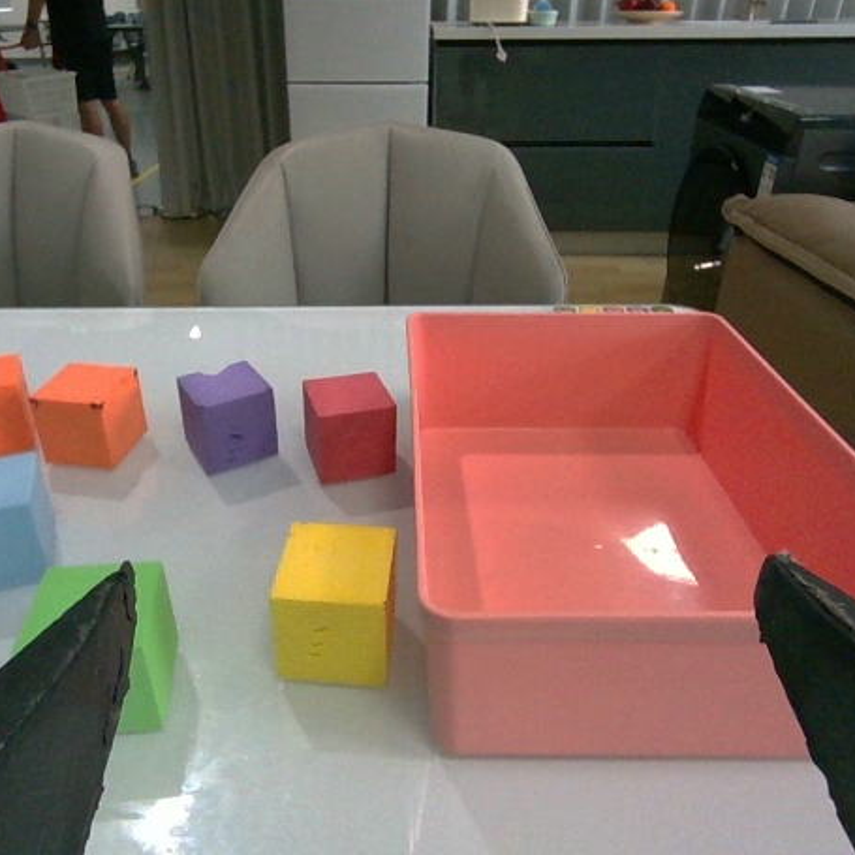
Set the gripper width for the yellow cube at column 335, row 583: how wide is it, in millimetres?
~62 millimetres.

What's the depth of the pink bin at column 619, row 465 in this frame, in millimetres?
~581 millimetres.

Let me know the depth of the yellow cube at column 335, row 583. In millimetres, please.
~384 millimetres.

